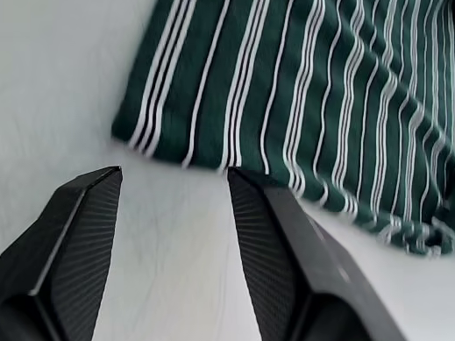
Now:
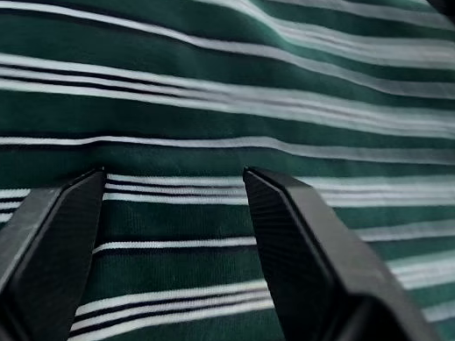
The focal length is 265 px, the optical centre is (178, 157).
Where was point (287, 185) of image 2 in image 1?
on the gripper
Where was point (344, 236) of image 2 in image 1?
on the gripper
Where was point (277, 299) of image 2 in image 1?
on the gripper
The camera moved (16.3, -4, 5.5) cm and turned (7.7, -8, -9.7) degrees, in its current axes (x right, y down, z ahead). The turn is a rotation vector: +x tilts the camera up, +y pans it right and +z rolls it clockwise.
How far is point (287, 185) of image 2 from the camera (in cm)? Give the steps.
Match in image 1: it moves with the camera, so can't triangulate
Estimated depth ~ 7.4 cm
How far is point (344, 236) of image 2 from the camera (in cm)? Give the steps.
Match in image 1: it moves with the camera, so can't triangulate
Estimated depth ~ 5.9 cm
